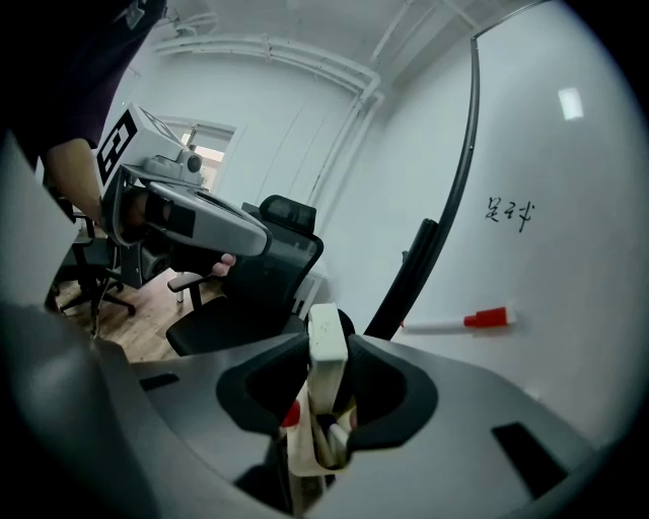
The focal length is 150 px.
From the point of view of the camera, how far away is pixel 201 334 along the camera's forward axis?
0.54 m

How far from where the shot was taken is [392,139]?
4.119ft

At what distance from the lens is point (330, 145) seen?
155.2 cm

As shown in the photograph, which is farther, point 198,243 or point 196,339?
point 196,339

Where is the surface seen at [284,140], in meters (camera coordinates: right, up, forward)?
(-0.488, 1.365, 1.466)

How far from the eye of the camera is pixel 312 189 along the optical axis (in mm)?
1650

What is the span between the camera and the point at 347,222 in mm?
1586

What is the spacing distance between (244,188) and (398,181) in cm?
157.3

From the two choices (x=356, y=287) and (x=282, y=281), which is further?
(x=356, y=287)

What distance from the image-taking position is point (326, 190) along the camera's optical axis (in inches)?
66.38

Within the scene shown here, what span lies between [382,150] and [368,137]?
0.39 meters

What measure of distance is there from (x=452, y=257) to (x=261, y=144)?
6.736ft

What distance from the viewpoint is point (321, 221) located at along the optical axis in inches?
68.97

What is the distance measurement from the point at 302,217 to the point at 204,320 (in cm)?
77.1

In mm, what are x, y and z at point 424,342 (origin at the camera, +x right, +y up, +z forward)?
(96, -82, 126)

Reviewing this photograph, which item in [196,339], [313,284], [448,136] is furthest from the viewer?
[313,284]

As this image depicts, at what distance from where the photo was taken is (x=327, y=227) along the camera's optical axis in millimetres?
1781
